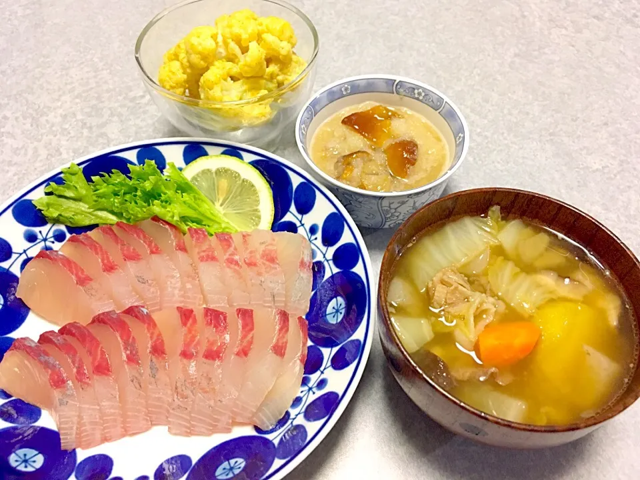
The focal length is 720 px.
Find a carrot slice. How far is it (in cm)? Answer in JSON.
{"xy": [507, 343], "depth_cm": 32.7}
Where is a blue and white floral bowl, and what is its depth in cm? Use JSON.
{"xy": [393, 97], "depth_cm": 44.3}
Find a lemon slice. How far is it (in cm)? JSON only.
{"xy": [234, 190], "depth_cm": 41.2}
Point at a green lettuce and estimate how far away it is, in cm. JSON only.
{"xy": [131, 199], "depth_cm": 39.9}
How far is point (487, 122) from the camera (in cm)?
48.9
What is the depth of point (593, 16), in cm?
56.8
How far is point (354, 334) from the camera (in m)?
0.355
